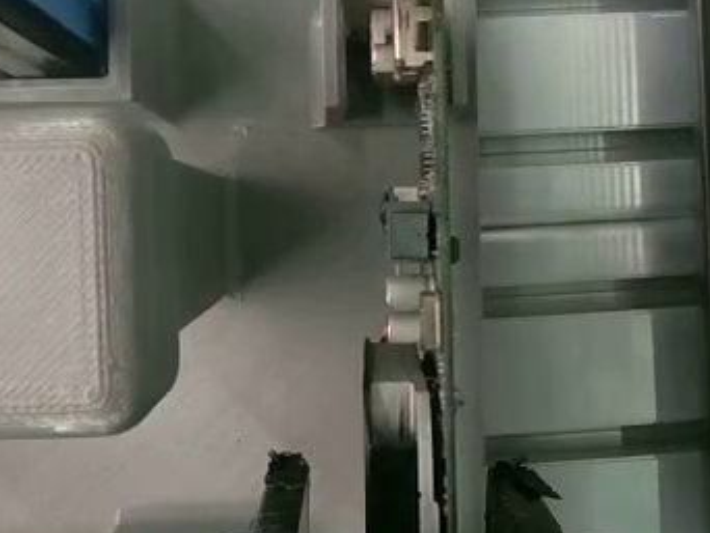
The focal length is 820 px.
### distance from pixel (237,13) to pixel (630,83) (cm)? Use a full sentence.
Pixel (237,13) and pixel (630,83) sit about 10.4 centimetres from each other.

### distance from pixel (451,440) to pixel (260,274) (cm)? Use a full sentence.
Pixel (451,440) and pixel (260,274) sit about 8.6 centimetres from each other.

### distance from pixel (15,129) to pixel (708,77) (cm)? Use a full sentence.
Pixel (15,129) and pixel (708,77) sit about 17.8 centimetres from each other.

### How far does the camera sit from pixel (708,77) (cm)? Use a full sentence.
The camera sees pixel (708,77) at a depth of 19.9 centimetres.

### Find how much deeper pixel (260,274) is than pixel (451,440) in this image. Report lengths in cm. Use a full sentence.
The additional distance from the camera to pixel (260,274), beyond pixel (451,440), is 7.1 centimetres.

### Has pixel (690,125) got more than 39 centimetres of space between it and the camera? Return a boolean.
False

